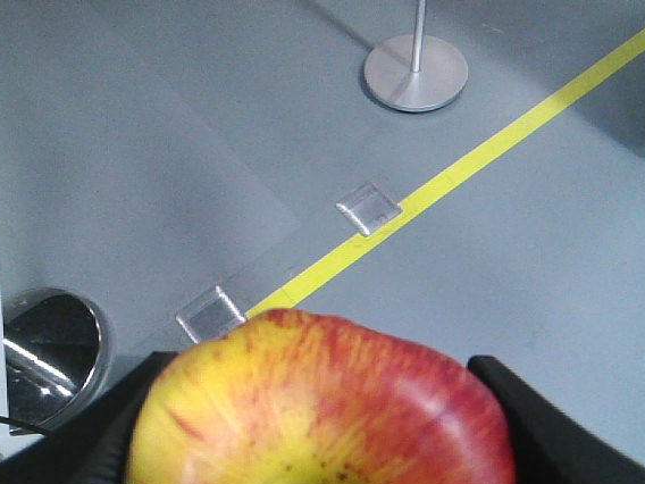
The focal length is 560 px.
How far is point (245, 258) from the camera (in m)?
1.273
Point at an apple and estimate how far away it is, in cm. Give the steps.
Location: (300, 428)
Endpoints: (135, 427), (507, 427)
Size in the image = 507 - 135 = 372 px
True size ≈ 6.3 cm
Distance from the camera = focal length · true size / size in the image = 560 · 6.3 / 372 = 9.5 cm
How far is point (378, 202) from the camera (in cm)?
133.3
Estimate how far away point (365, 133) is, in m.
1.446
